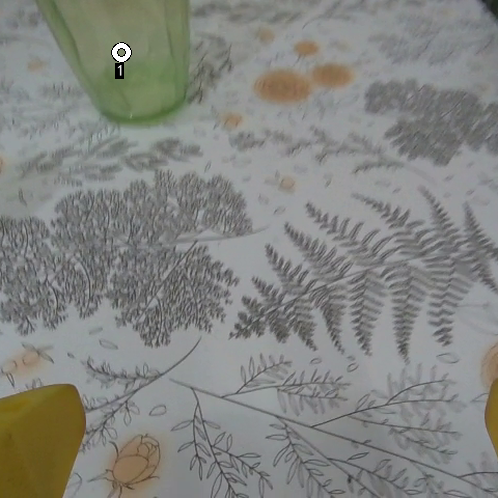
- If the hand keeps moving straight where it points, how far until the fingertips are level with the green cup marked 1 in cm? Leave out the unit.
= 16.8
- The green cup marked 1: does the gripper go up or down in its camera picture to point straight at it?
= up
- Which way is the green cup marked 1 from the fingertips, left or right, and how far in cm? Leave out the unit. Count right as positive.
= -8.4
